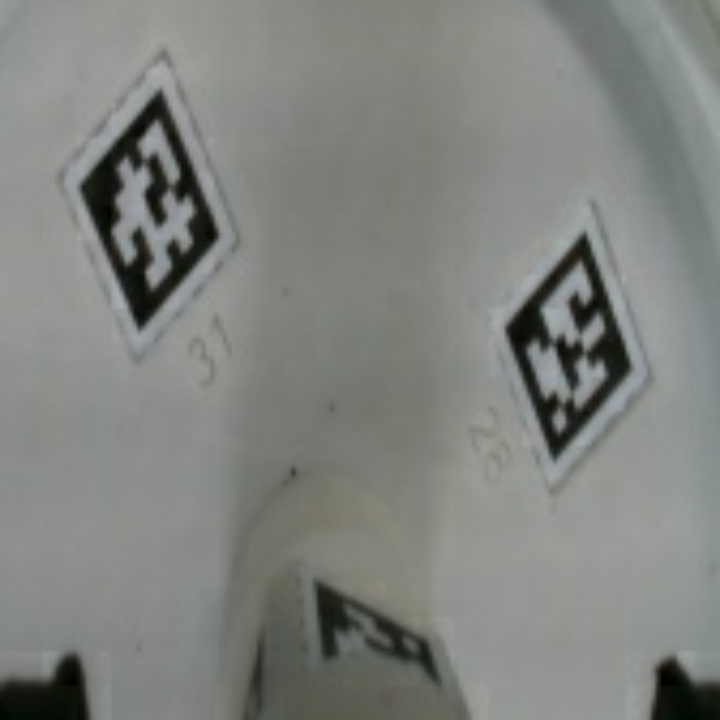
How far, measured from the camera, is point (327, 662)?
0.088 meters

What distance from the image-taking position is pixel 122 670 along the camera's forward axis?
142mm

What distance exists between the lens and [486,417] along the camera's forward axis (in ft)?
0.482

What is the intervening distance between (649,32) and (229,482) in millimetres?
98

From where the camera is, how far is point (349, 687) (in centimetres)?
8.4

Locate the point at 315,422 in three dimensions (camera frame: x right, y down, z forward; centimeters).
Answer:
(-1.0, 0.7, 14.3)

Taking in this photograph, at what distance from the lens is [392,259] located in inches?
5.58

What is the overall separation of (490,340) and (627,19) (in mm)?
44

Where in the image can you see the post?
(375, 692)

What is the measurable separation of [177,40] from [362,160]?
0.039 metres

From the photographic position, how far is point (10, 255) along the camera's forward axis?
0.131 metres

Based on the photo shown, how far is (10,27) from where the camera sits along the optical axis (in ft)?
0.405

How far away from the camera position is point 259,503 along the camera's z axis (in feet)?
0.468

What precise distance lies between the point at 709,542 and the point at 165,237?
124mm

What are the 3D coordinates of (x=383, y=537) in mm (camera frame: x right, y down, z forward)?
(5, 21, 141)
